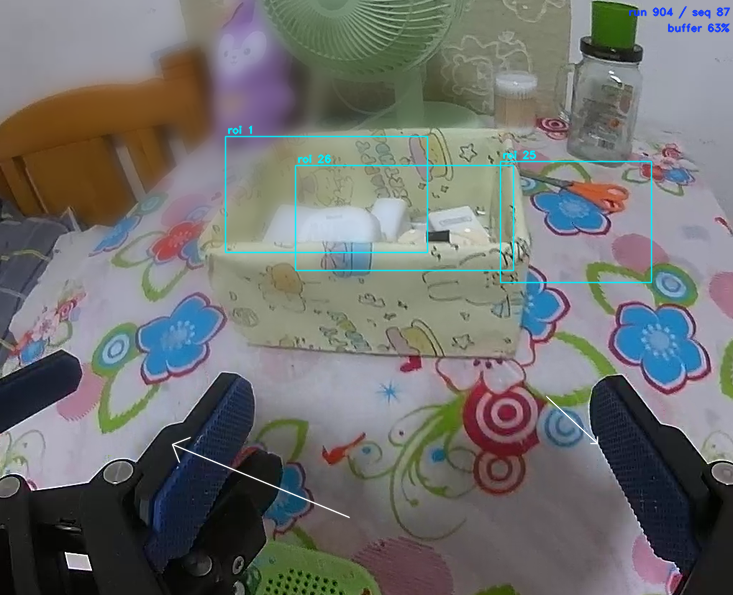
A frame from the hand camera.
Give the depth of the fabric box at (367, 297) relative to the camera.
Roughly 25.8 centimeters.
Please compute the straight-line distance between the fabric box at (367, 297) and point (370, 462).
It's about 9.8 centimeters.
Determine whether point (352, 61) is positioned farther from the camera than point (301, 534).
Yes
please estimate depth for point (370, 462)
It's about 25.0 centimeters away.
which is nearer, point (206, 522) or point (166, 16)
Point (206, 522) is nearer.
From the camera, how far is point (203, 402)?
10.2 centimeters or so.
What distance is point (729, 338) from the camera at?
I'd estimate 25.2 centimeters.
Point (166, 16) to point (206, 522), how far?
Roughly 77.8 centimeters.
